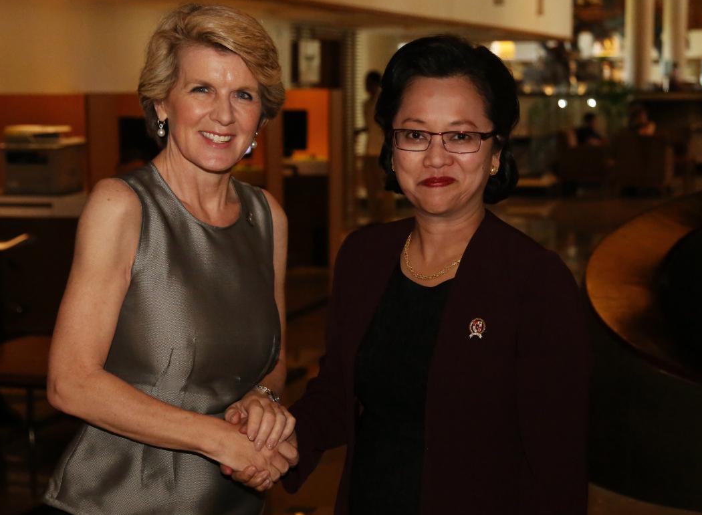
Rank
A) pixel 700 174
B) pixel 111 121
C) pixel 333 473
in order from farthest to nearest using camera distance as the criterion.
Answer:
pixel 700 174
pixel 111 121
pixel 333 473

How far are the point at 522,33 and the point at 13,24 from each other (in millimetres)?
10494

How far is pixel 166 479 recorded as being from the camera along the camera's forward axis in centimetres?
183

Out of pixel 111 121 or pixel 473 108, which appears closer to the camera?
pixel 473 108

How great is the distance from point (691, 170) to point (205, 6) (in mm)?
16278

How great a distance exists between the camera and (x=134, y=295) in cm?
176

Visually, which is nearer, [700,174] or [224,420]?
[224,420]

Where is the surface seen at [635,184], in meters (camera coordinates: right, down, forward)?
(4.35, -1.12, 16.36)

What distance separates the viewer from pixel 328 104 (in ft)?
33.5

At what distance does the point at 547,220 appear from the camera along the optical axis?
14.5 meters

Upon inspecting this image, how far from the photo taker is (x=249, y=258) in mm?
1947

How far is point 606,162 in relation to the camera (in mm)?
17125

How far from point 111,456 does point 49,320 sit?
21.8 ft

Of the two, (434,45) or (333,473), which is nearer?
(434,45)

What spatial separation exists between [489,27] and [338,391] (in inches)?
572

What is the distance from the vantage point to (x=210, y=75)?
5.94ft

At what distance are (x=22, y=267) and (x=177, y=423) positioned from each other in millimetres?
6903

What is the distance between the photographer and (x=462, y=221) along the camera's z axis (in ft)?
6.34

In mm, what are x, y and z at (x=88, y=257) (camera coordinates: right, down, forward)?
(-419, 1, 1701)

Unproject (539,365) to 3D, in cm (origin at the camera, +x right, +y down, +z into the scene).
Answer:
(31, 18, 177)

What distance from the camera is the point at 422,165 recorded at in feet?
6.11

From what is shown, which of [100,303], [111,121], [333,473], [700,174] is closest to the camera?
[100,303]

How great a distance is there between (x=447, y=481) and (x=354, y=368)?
0.27 meters
